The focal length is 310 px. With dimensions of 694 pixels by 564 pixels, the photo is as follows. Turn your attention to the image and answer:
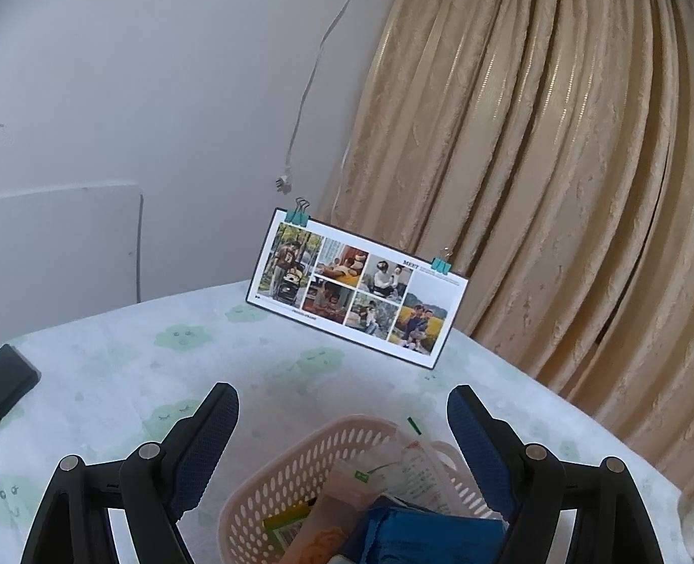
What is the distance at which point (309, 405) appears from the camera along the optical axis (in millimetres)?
293

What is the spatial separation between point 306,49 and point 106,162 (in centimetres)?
66.0

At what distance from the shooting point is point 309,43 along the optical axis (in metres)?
0.756

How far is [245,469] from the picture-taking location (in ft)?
0.667

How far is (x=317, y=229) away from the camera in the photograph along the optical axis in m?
0.416

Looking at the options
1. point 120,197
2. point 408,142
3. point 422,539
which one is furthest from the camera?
point 408,142

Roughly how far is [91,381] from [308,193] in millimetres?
976

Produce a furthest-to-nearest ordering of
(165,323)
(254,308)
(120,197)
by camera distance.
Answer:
(120,197) > (254,308) > (165,323)

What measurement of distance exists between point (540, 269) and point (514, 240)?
0.136m

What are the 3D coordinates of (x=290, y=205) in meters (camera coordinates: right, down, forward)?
(-0.195, -0.268, 1.050)

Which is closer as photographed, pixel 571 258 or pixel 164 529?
pixel 164 529

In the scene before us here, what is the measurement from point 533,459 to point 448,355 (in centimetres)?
42.7

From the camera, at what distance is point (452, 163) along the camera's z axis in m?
0.836

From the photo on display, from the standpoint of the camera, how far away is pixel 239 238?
0.950 meters

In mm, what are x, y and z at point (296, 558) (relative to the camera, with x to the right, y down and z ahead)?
(-29, 160, 125)

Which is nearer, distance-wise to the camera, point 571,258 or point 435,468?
point 435,468

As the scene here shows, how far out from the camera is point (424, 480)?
0.184 m

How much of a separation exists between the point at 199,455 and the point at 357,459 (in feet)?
0.567

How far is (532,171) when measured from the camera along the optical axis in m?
0.701

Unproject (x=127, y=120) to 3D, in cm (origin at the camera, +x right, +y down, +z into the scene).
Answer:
(-50.3, -38.7, 51.3)

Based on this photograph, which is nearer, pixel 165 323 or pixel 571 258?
pixel 165 323

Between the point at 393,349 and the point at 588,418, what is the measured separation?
0.386 meters

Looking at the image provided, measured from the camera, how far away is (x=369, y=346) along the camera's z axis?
42.4cm
